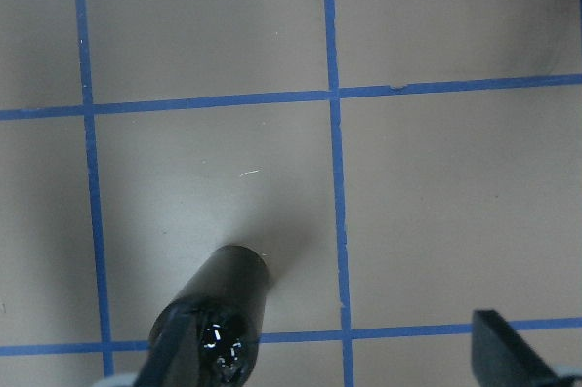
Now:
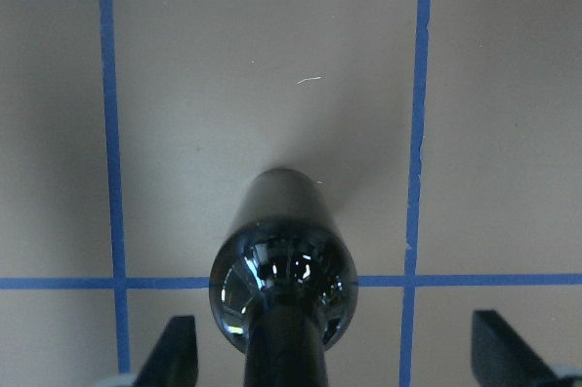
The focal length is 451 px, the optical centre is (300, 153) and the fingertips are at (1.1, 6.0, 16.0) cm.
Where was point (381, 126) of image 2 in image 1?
[310, 206]
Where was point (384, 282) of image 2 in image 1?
[324, 336]
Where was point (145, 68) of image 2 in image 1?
[121, 172]
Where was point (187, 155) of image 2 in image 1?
[156, 238]
